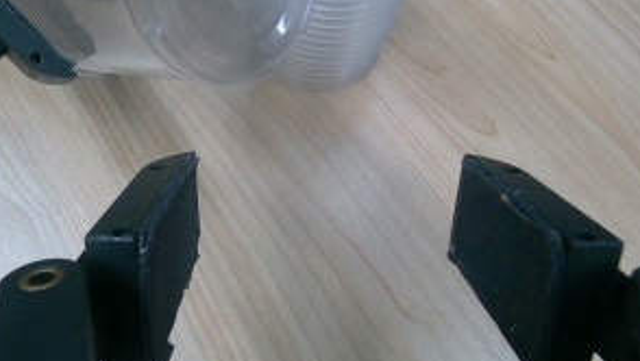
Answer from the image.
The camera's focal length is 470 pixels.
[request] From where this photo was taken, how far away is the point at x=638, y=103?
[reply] roughly 27 centimeters
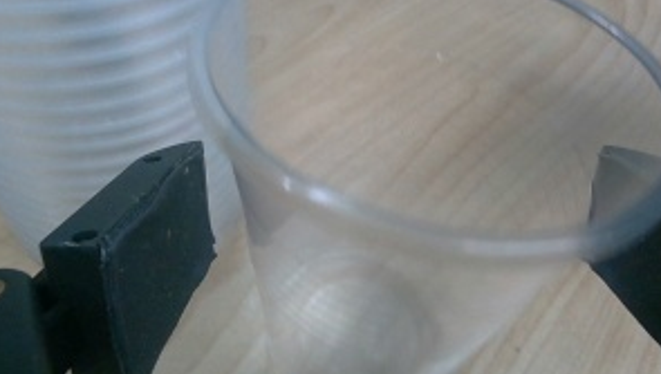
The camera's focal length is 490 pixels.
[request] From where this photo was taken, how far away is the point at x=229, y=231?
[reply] roughly 16 centimeters
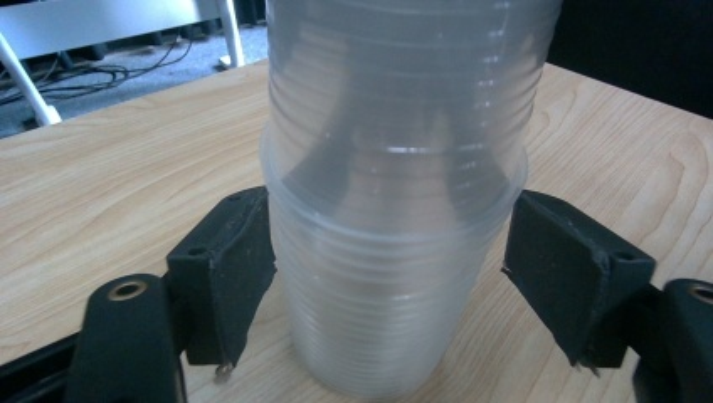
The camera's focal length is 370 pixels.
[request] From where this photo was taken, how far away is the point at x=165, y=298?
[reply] roughly 6 centimeters
